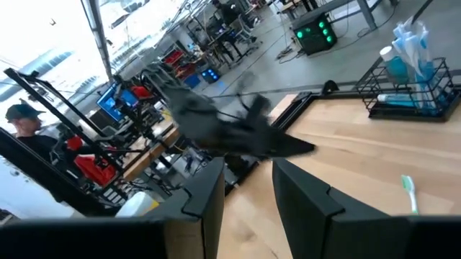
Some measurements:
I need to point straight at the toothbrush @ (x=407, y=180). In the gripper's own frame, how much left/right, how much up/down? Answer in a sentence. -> Move the gripper 304 mm to the right and 177 mm down.
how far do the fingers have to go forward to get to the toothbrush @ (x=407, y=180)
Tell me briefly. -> About 255 mm.
